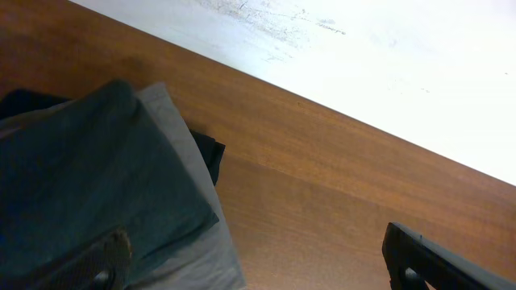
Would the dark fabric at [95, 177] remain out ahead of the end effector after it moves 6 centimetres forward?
Yes
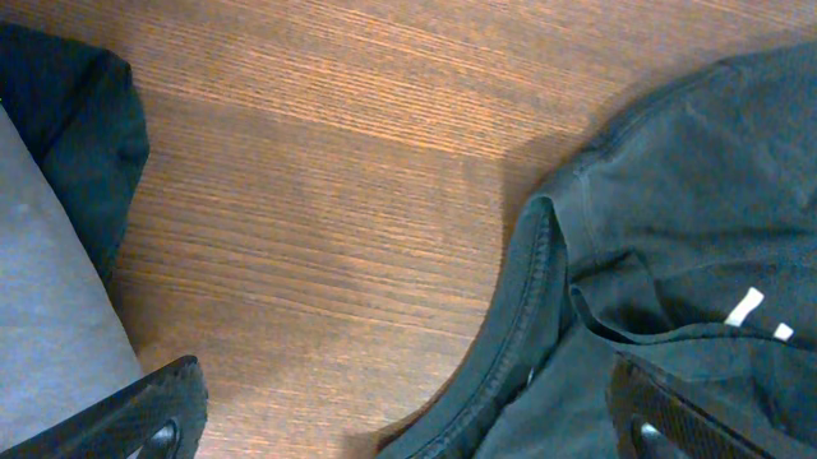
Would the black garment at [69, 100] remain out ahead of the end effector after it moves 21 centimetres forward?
No
